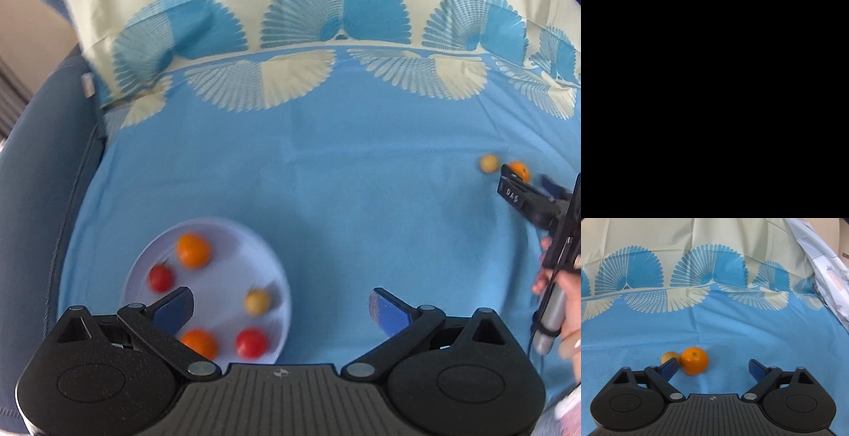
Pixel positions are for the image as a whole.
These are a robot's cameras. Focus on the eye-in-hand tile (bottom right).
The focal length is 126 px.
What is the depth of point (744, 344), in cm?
20.4
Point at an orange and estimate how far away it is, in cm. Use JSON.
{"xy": [694, 360], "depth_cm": 14.7}
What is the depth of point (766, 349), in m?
0.196
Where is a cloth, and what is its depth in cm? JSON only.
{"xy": [732, 332], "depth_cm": 22.6}
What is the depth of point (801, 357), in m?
0.187
